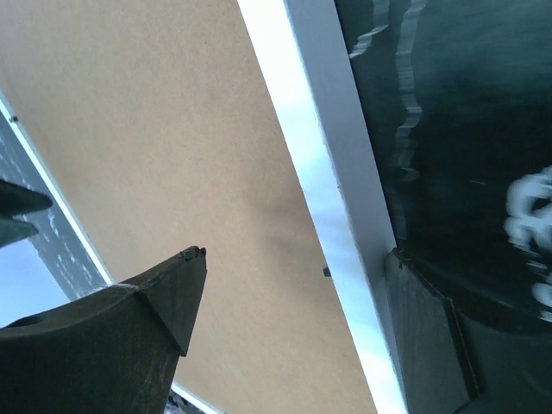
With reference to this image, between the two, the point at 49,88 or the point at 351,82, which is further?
the point at 49,88

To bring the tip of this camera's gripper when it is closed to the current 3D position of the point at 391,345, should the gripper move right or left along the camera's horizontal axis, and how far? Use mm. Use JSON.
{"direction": "right", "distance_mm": 41}

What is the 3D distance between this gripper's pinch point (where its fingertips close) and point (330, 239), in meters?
0.018

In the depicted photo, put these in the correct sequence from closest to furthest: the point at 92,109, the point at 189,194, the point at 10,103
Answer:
the point at 189,194, the point at 92,109, the point at 10,103

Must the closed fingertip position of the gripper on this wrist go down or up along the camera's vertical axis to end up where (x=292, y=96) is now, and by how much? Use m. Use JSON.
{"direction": "up", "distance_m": 0.056}

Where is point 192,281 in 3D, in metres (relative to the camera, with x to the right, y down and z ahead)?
(-0.029, 0.027, 0.136)

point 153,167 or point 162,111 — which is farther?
point 153,167

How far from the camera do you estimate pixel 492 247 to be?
0.124 meters

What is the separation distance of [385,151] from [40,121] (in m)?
0.328

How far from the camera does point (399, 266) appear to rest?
0.395ft

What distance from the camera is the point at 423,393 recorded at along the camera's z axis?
9.6 centimetres

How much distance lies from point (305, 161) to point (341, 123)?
1.8 centimetres

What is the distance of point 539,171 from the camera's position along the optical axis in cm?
10.2

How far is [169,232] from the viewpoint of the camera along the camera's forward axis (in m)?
0.276

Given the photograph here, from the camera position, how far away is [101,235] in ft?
1.272

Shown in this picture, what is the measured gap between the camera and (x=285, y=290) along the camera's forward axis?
0.685 feet

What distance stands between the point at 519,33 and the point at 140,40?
169mm

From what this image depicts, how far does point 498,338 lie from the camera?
57 mm

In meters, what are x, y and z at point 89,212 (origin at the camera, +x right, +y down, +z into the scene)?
(-0.178, 0.006, 0.376)

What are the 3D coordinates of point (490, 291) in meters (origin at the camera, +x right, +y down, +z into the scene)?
(0.080, 0.032, 0.132)

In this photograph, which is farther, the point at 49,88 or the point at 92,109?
the point at 49,88

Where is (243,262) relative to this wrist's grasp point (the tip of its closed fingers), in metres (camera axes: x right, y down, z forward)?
(-0.026, 0.014, 0.077)

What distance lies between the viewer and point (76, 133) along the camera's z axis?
1.001 feet

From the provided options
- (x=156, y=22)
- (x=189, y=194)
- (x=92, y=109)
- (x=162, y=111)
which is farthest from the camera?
(x=92, y=109)

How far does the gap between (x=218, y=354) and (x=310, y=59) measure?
0.279 metres

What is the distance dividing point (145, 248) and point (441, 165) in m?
0.262

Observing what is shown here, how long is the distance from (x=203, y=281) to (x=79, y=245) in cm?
43.0
